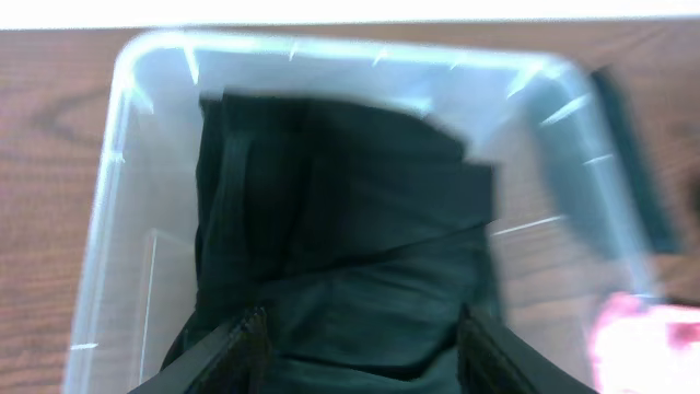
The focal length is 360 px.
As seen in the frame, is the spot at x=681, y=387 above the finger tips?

No

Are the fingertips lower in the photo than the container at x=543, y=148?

Yes

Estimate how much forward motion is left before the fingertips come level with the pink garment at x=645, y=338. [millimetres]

154

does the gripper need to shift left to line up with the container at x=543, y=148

No

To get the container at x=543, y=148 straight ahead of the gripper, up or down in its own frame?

down

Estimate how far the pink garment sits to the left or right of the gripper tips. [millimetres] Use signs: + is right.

260

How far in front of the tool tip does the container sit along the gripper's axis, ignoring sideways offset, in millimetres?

282

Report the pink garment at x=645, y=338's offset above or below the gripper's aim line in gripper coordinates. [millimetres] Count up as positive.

-177

